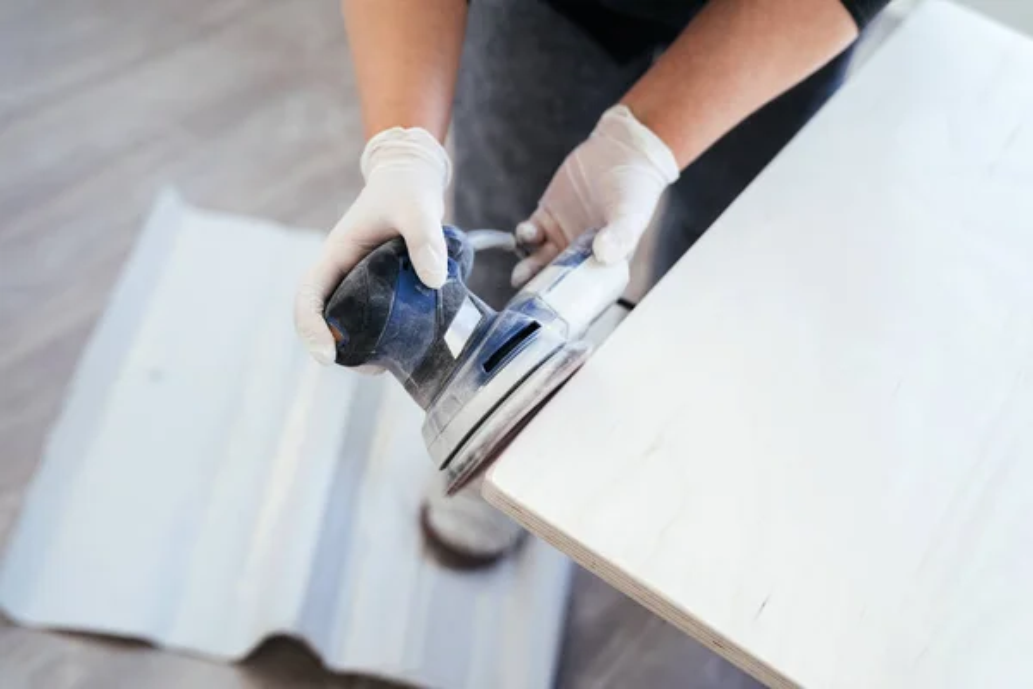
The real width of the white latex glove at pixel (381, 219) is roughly 8 centimeters.
